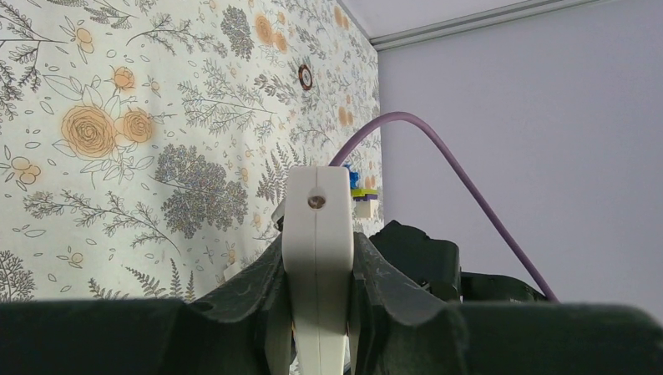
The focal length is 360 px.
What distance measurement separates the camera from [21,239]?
0.222m

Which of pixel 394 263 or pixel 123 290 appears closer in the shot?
pixel 394 263

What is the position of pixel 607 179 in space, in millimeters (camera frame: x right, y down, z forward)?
(568, -17, 732)

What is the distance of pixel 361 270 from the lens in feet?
0.332

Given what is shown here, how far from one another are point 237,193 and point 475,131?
648 mm

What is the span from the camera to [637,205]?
27.82 inches

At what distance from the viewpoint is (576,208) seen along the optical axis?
0.754 metres

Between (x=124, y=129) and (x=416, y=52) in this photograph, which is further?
(x=416, y=52)

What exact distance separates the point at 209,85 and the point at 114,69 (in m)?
0.106

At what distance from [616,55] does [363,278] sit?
91.8 centimetres

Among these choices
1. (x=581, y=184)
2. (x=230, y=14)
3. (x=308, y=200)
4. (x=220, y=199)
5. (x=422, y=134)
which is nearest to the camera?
(x=308, y=200)

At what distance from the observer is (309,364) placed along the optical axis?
0.461 feet

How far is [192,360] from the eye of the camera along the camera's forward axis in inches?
1.54

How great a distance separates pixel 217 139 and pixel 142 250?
0.470 feet

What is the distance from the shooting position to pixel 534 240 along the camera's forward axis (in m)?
0.784

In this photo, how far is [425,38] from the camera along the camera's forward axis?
2.995 ft

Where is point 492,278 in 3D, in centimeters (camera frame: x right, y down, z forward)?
(13.4, 7.6, 29.6)

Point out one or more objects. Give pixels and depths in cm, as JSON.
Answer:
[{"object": "remote", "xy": [316, 211], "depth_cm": 11.0}]
